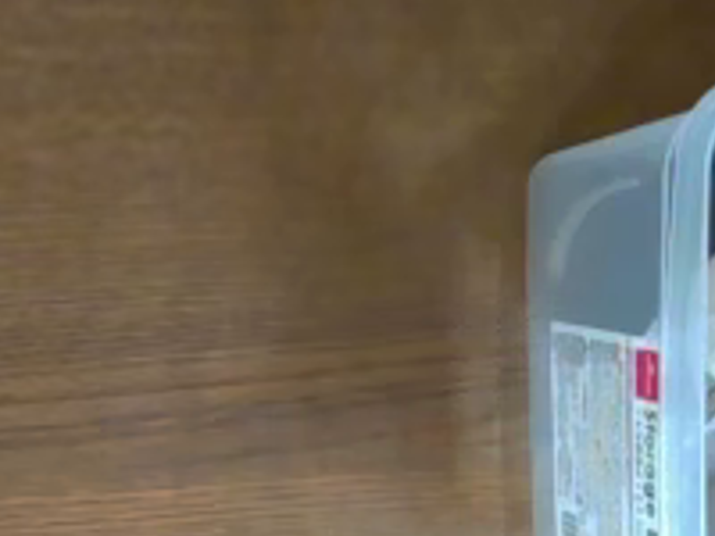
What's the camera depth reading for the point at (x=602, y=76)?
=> Looking through the camera, the point at (x=602, y=76) is about 36.4 centimeters away.
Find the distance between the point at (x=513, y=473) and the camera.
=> The camera depth at the point at (x=513, y=473) is 35.8 centimeters.
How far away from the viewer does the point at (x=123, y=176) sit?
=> The point at (x=123, y=176) has a depth from the camera of 31.9 centimeters.
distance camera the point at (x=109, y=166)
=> From the viewpoint of this photo, the point at (x=109, y=166) is 31.8 centimeters away.
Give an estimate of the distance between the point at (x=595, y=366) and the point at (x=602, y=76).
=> The point at (x=595, y=366) and the point at (x=602, y=76) are 10.1 centimeters apart.
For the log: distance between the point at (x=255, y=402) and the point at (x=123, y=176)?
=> The 3D distance between the point at (x=255, y=402) and the point at (x=123, y=176) comes to 7.4 centimeters.
